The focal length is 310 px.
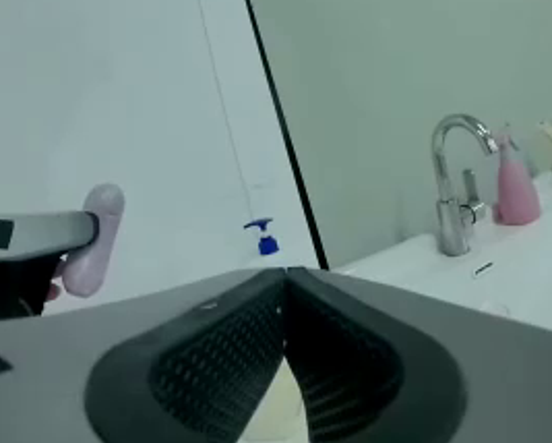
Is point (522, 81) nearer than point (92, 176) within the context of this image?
No

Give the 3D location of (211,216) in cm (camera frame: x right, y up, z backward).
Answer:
(-11.8, 0.7, -58.5)

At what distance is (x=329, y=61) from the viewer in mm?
707

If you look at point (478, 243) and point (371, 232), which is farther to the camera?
point (371, 232)

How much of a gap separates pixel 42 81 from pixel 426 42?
3.230 ft

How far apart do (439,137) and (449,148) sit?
0.284 metres

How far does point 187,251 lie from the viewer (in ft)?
1.938

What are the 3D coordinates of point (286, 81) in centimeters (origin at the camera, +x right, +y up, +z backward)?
(2.4, 33.5, -70.5)

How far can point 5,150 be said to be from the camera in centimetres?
54.0

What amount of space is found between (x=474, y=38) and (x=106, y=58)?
1023 mm

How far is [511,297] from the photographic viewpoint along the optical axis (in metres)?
0.515

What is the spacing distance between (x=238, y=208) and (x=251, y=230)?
0.048 m

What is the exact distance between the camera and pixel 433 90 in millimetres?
741

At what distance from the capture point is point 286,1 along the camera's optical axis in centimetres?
67.9

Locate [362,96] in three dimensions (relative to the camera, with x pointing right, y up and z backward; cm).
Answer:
(22.2, 30.8, -72.5)

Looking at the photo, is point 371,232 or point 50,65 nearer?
point 50,65

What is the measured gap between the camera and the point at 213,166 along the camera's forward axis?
57.4cm

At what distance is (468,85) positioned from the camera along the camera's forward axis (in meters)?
0.752

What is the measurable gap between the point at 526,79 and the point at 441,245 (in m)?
0.711

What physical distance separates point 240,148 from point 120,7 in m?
0.406

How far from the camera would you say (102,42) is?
52.5 centimetres
